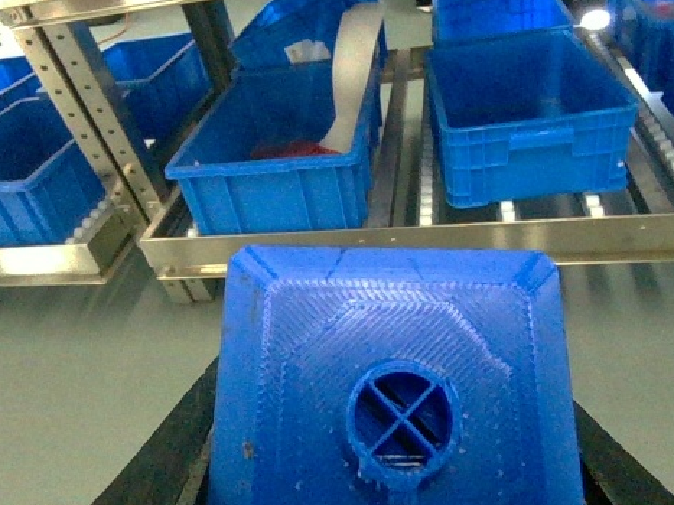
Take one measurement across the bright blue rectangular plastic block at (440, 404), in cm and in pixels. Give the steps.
Actual size ~ 4.2 cm
Edge pixels: (217, 404), (572, 404)
Size in pixels = 572 - 217 = 355 px
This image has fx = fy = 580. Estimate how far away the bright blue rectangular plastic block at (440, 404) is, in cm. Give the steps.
Distance = focal length * actual size / size in pixels = 580 * 4.2 / 355 = 6.9 cm
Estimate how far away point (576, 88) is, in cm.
124.6
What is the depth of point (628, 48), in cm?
148.5
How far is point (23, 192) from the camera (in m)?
1.166
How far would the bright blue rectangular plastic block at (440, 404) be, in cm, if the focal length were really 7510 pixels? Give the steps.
Distance = focal length * actual size / size in pixels = 7510 * 4.2 / 355 = 88.9 cm
